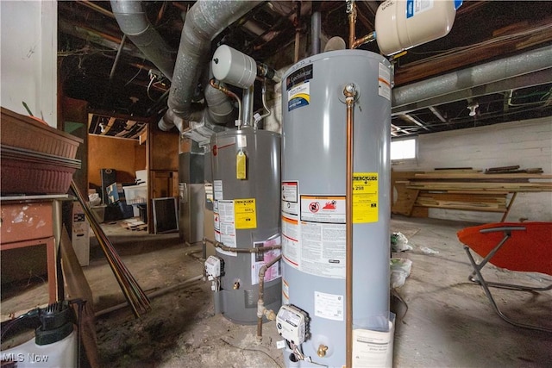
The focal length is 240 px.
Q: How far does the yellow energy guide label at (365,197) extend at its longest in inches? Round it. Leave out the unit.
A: 7
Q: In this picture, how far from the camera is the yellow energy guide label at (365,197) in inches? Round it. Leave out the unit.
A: 36
